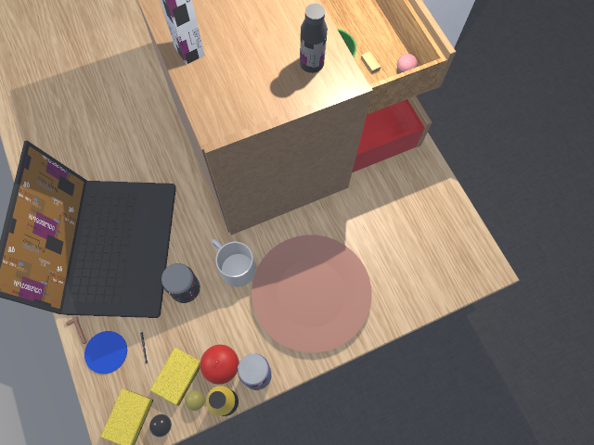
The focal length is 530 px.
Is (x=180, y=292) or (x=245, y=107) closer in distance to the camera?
(x=245, y=107)

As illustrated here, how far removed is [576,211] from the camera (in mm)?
2170

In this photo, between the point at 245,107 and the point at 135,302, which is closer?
the point at 245,107

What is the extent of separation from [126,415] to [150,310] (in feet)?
0.711

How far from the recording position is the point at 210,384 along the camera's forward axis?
1.099m

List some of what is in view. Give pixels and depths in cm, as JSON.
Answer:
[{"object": "jar", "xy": [180, 283], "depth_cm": 107.5}, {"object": "mug", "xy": [235, 262], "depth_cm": 118.8}, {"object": "bottle", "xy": [313, 39], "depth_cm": 82.1}]

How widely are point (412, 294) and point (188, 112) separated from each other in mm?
629

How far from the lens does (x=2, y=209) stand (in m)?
1.717

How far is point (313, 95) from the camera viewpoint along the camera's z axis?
885 mm

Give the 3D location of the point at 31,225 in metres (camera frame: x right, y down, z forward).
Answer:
(-0.537, 0.006, 1.066)

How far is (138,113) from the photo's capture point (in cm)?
132.6

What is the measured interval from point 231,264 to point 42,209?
0.412 meters

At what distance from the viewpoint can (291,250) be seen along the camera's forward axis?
1.191m

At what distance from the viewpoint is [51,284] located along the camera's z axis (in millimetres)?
1110

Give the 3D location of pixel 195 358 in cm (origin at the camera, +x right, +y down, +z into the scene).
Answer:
(-21.0, 28.0, 109.0)

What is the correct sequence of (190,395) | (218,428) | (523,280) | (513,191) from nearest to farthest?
(190,395) < (218,428) < (523,280) < (513,191)

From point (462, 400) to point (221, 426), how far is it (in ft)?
2.847

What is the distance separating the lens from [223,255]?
1.155 metres
